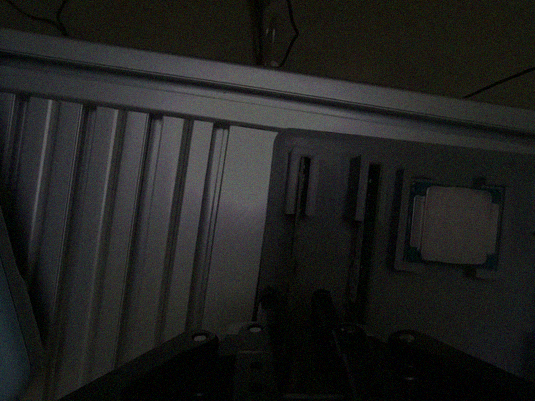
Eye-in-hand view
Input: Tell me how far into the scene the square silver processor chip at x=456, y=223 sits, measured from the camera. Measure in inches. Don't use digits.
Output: Seven inches
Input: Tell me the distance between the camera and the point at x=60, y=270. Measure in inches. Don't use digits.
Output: Eight inches
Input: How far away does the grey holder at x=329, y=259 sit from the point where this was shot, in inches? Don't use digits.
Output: Eight inches
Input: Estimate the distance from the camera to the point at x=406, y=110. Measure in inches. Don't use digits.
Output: Eight inches
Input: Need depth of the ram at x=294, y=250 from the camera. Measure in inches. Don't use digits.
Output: Seven inches
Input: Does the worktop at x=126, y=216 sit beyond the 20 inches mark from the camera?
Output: No
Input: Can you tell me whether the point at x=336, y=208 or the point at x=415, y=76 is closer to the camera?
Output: The point at x=336, y=208
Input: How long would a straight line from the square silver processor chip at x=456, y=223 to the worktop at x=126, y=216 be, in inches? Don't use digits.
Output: Seven inches
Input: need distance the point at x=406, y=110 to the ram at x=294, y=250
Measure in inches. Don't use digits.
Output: Four inches
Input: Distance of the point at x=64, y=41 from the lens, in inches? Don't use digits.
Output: Eight inches
